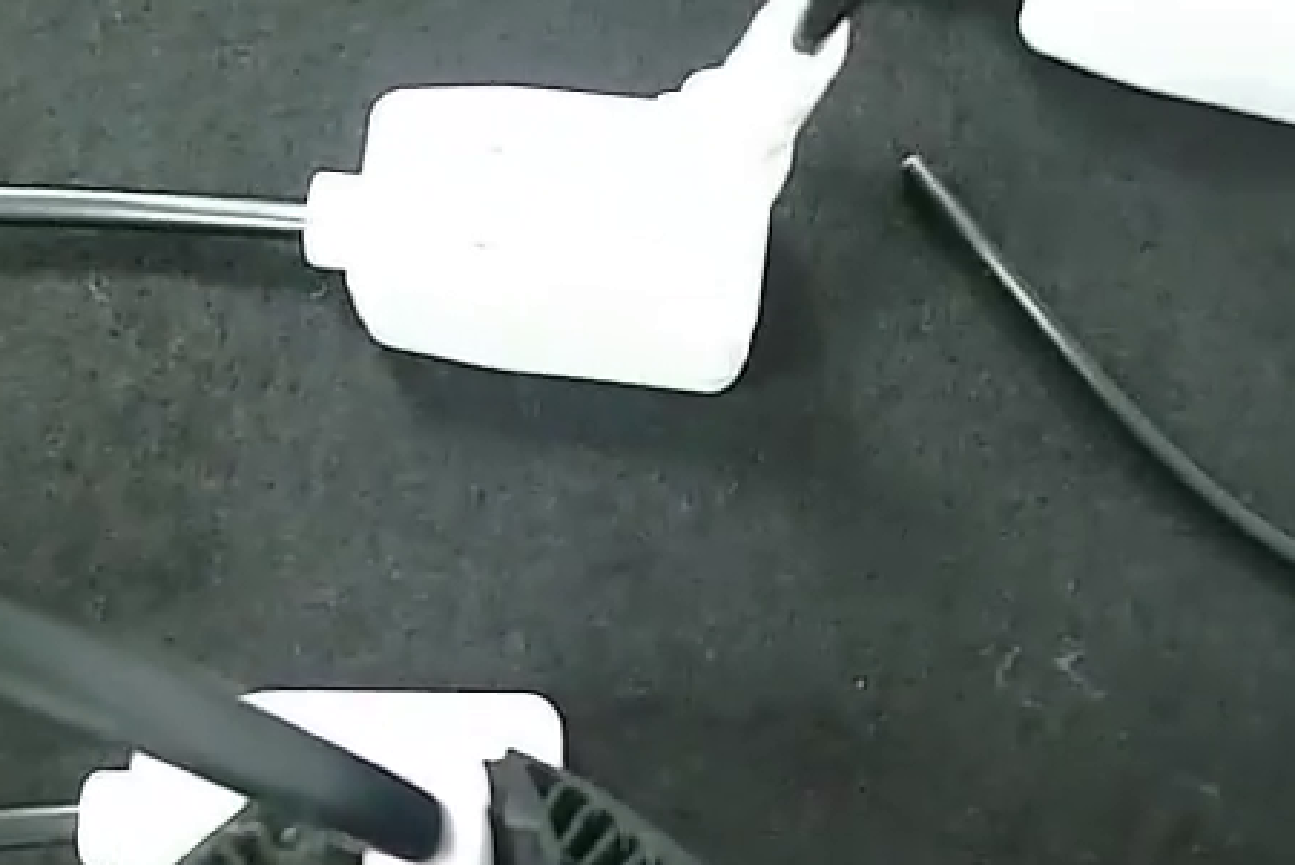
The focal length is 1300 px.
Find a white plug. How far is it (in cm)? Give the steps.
Location: (515, 228)
Opposite edges: (564, 94), (645, 385)
Span in pixels = sqrt((645 - 564)**2 + (385 - 94)**2) = 302 px
Real span ~ 3.5 cm
Distance = focal length * real span / span in pixels = 1300 * 3.5 / 302 = 15.1 cm
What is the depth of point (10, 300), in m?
0.18
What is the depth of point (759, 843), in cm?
16.0
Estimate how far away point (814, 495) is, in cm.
16.6
